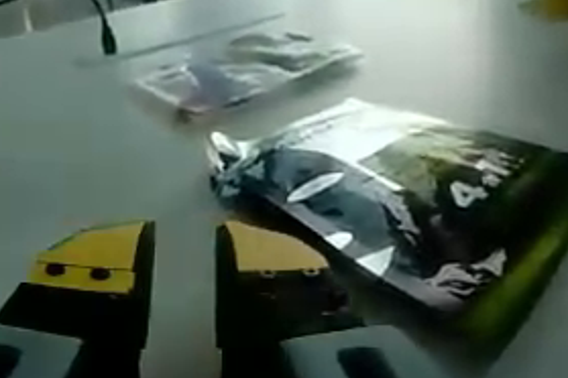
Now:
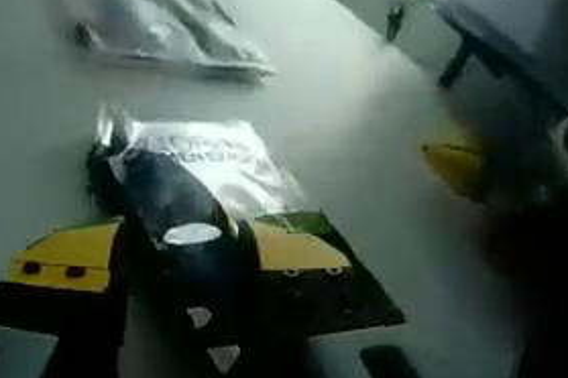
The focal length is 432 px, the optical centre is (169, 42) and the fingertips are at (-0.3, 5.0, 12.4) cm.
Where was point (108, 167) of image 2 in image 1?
[228, 179]
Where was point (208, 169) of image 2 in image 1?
[319, 140]
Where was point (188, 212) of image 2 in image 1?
[307, 174]
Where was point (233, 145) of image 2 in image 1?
[339, 116]
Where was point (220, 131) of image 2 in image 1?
[326, 113]
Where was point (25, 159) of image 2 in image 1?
[159, 206]
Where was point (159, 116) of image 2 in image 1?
[268, 130]
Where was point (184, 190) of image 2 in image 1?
[299, 163]
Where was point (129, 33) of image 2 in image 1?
[220, 91]
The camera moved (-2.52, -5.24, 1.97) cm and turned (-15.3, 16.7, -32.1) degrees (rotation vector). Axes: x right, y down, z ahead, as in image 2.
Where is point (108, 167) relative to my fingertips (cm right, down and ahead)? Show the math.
Match in image 1: (228, 179)
Lens distortion: small
Without the rotation = (228, 179) rotated by (15.3, -16.7, 32.1) degrees = (58, 42)
Disparity in y = 42 − 167 = -125 px
Pixels from centre = 42 − 42 = 0 px
Depth = (focal length × move down − pixels from centre × move ahead) ÷ disparity = (432 × (-5.24) − 0 × 1.97) ÷ (-125) = (-2263.68 − 0) ÷ (-125) = -2263.68 ÷ (-125) = 18.1 cm
Right of the camera ≈ -2.6 cm
Down from the camera ≈ 5.4 cm
From the fingertips = (right, down, depth) − fingertips = (-2.6, 5.4, 18.1) − (-0.3, 5.0, 12.4) = (-2.3, 0.4, 5.7) cm
Would the fingertips close on that exact spot? no
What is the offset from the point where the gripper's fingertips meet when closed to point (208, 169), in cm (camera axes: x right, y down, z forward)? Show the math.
Match in image 1: (319, 140)
Lens distortion: small
Without the rotation = (319, 140) rotated by (15.3, -16.7, 32.1) degrees = (152, 53)
Disparity in y = 53 − 169 = -116 px
Pixels from centre = 53 − 42 = 11 px
Depth = (focal length × move down − pixels from centre × move ahead) ÷ disparity = (432 × (-5.24) − 11 × 1.97) ÷ (-116) = (-2263.68 − 21.67) ÷ (-116) = -2285.35 ÷ (-116) = 19.7 cm
Right of the camera ≈ 1.8 cm
Down from the camera ≈ 6.0 cm
From the fingertips = (right, down, depth) − fingertips = (1.8, 6.0, 19.7) − (-0.3, 5.0, 12.4) = (2.1, 1.0, 7.3) cm
Would the fingertips close on that exact spot? no
